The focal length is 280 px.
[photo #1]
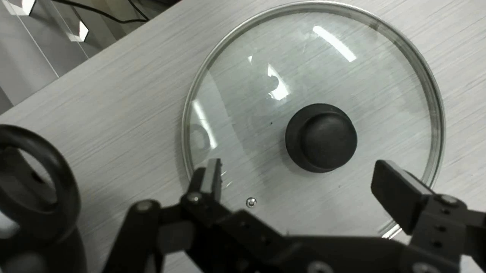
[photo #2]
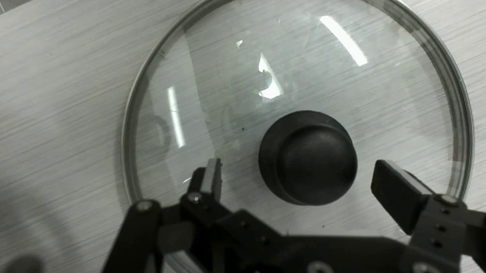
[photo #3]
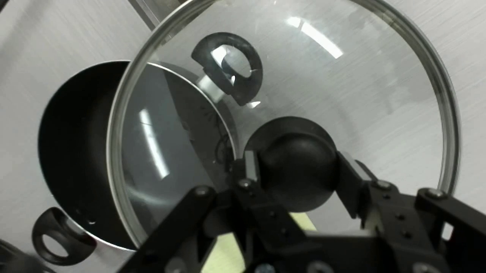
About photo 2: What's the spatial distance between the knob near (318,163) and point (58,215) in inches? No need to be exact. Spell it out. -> Eight inches.
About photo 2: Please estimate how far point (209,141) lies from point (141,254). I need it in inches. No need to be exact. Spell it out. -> Five inches.
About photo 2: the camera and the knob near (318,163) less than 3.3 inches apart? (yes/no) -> No.
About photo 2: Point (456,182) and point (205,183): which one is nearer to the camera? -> Point (205,183).
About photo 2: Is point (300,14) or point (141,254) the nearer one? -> Point (141,254).
